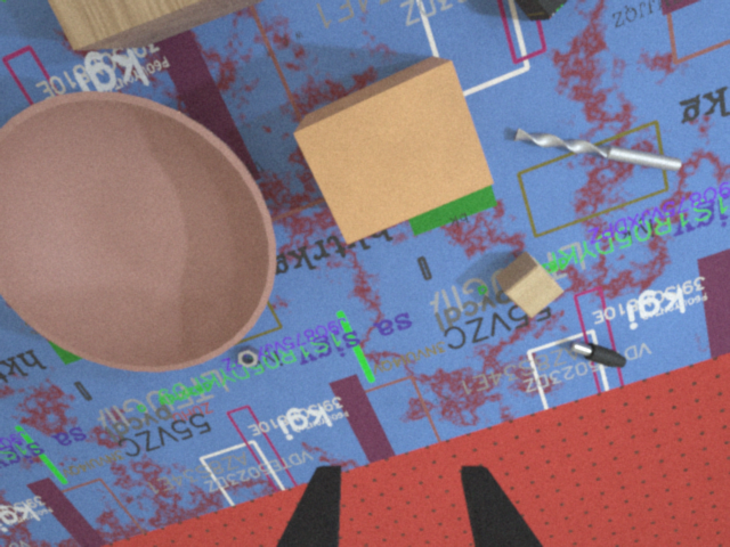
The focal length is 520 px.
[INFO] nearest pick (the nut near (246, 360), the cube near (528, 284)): cube
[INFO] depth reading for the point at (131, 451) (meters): 0.31
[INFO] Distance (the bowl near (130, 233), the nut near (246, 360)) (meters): 0.09
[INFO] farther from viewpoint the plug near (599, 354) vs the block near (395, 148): plug
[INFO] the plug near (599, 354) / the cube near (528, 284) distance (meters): 0.07
